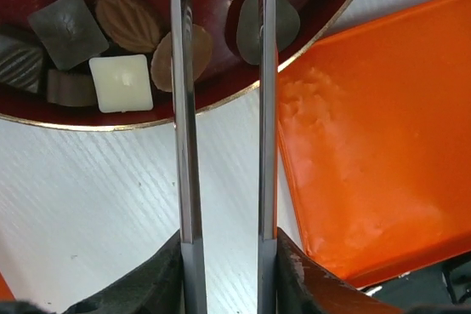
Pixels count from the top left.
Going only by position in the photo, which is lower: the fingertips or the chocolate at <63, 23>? the fingertips
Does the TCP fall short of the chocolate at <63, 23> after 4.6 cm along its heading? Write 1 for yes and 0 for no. 1
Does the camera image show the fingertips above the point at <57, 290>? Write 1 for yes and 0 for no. 1
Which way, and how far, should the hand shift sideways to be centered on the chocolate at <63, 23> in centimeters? left by 7.6 cm
